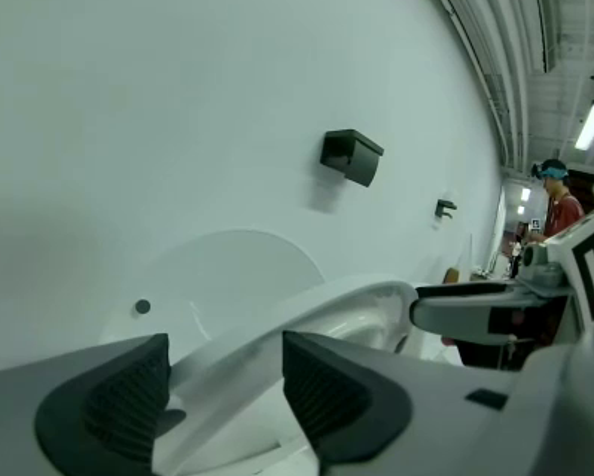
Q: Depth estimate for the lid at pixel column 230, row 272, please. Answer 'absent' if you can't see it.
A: Approximately 25.2 centimeters
